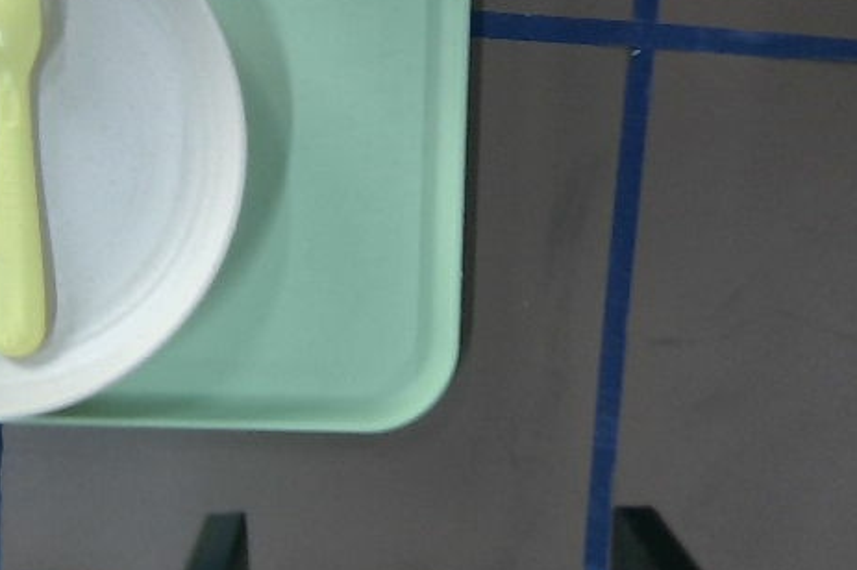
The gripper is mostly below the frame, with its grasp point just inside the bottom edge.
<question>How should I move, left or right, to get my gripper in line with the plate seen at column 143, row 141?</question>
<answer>Left</answer>
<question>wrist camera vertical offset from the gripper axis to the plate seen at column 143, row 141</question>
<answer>78 mm up</answer>
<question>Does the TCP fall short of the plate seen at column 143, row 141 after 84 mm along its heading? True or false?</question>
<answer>True</answer>
